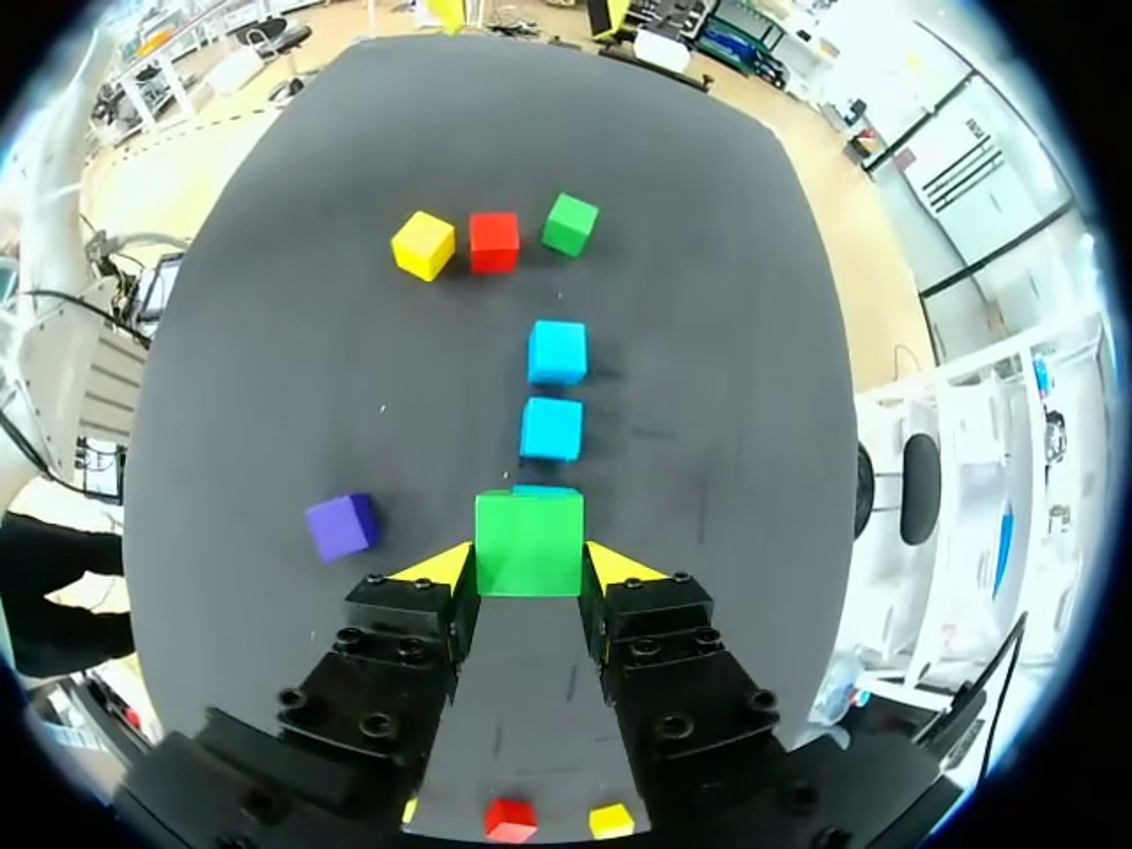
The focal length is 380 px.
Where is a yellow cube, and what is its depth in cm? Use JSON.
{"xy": [427, 239], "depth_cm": 21.0}
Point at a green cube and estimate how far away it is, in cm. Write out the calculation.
Pixel: (527, 531)
Opposite edges: (474, 543), (582, 543)
Span in pixels = 582 − 474 = 108 px
True span ≈ 3.0 cm
Distance = focal length × true span / span in pixels = 380 × 3.0 / 108 = 10.6 cm
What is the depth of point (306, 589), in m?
0.183
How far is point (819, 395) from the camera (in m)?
0.285
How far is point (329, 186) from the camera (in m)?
0.237
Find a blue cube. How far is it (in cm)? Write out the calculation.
Pixel: (556, 352)
Opposite edges: (529, 351), (585, 354)
Span in pixels = √((585 − 529)² + (354 − 351)²) = 56 px
True span ≈ 3.2 cm
Distance = focal length × true span / span in pixels = 380 × 3.2 / 56 = 21.7 cm
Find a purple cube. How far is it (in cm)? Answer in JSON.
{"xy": [344, 526], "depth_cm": 17.1}
